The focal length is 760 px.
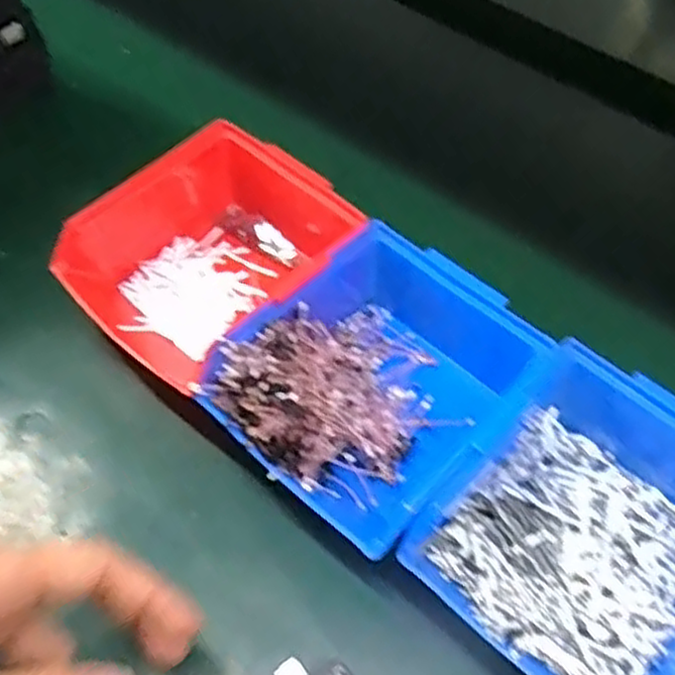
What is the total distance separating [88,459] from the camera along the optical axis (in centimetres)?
40.4

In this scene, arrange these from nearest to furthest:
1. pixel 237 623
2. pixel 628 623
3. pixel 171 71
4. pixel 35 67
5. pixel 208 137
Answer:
1. pixel 628 623
2. pixel 237 623
3. pixel 208 137
4. pixel 35 67
5. pixel 171 71

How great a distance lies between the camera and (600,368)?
1.192 feet

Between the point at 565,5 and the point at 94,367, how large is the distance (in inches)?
35.33

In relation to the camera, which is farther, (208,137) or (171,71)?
(171,71)

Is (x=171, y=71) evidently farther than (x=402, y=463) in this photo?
Yes

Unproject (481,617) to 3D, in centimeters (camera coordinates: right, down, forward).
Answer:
(6.2, 12.0, 32.5)

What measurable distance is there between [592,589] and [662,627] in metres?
0.03

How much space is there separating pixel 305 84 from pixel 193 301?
394mm

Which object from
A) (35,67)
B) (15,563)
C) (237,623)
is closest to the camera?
(15,563)

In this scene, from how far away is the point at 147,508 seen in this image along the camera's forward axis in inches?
15.42

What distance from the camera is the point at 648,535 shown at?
0.37 m

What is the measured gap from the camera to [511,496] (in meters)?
0.37

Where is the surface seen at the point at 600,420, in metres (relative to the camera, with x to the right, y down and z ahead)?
(0.141, 0.044, 0.404)

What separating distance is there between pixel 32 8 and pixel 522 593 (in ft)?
1.55

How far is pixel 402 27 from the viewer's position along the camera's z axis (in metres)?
0.70

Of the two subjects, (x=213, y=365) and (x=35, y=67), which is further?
(x=35, y=67)

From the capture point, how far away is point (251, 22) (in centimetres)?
78.6

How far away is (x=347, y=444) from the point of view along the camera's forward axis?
37.4 centimetres

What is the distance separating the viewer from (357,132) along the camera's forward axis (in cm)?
76.4

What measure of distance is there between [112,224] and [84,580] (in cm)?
20.8

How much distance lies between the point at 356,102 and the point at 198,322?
39.9 centimetres

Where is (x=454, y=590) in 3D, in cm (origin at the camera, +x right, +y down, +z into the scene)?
(5.2, 11.2, 33.7)
